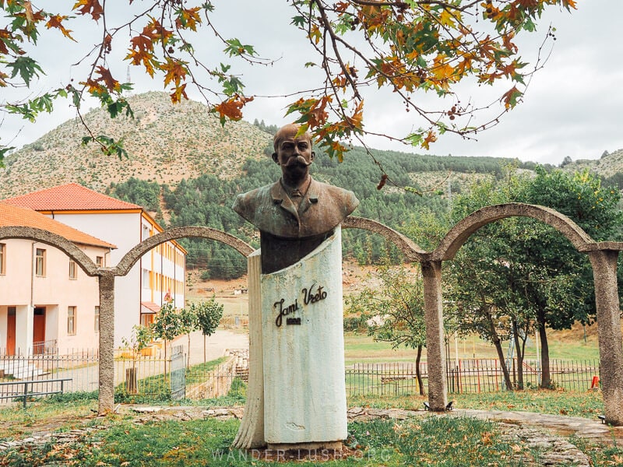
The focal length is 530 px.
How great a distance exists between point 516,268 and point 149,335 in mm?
14100

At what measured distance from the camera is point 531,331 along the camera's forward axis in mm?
18301

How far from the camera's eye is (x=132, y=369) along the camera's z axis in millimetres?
13532

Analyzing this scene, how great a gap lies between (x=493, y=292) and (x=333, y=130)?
1418cm

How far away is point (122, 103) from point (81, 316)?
26677mm

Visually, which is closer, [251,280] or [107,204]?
[251,280]

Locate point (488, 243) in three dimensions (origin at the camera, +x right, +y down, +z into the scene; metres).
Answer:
(5.75, 0.32, 17.34)

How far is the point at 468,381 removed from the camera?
22030mm

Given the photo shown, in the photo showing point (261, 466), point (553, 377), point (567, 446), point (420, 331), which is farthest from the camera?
point (553, 377)

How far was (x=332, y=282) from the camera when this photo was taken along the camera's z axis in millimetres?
6022

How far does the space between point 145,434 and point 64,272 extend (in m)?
22.4

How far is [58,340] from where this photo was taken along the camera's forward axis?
26.3 meters

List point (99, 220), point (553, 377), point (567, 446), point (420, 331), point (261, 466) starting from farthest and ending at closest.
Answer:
point (99, 220) > point (553, 377) > point (420, 331) > point (567, 446) > point (261, 466)

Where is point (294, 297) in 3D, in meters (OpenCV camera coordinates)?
(-0.19, 0.71, 5.88)

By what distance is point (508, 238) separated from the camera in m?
17.1

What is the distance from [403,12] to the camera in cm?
449

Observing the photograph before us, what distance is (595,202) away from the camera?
17019 millimetres

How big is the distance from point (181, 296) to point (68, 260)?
2746 cm

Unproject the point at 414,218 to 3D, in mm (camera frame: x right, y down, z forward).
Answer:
(3985, -587, 20587)

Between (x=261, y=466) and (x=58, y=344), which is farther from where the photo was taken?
(x=58, y=344)

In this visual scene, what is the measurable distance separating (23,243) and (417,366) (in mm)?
18011

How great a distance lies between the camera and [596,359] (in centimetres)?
2698

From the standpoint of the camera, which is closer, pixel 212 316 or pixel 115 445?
pixel 115 445
